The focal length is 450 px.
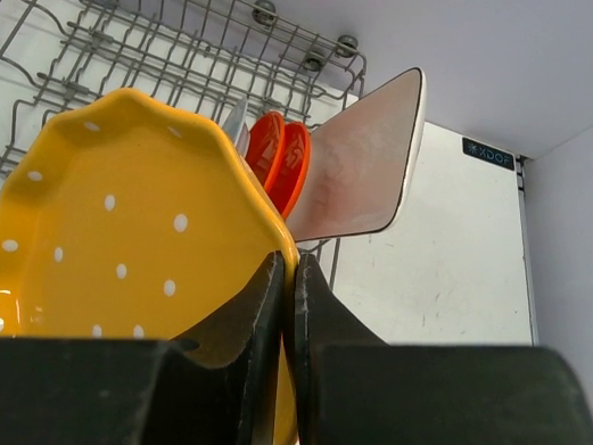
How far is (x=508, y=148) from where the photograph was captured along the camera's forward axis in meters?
0.771

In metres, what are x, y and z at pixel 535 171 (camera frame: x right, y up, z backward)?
(0.428, 0.092, -0.778)

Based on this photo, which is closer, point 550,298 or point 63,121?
point 63,121

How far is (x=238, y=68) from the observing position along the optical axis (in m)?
0.633

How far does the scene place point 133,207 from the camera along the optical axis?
0.190 meters

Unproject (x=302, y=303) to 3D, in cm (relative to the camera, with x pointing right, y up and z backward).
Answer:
(0.1, -1.8, -9.8)

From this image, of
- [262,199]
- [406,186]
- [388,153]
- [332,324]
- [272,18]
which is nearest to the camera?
[332,324]

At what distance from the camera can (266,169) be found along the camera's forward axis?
0.447 meters

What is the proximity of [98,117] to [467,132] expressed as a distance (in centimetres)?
68.5

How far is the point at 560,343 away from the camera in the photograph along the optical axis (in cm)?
65.2

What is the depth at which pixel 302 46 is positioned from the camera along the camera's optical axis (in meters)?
0.619

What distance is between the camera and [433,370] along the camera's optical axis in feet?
0.108

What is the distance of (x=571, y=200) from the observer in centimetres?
69.2

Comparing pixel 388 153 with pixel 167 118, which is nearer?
pixel 167 118

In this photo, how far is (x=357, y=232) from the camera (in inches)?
15.42

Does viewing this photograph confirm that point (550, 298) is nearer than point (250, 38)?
No

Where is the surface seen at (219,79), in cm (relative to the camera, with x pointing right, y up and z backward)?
(-10.7, 19.8, -61.6)

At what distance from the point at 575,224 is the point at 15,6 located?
2.755 feet

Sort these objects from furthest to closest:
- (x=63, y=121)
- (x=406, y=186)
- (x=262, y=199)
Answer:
1. (x=406, y=186)
2. (x=63, y=121)
3. (x=262, y=199)

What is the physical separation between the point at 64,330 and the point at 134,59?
1.505 ft

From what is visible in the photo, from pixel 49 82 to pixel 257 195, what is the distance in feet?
1.653

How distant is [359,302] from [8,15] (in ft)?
1.852

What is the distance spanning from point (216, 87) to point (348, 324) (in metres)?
0.576
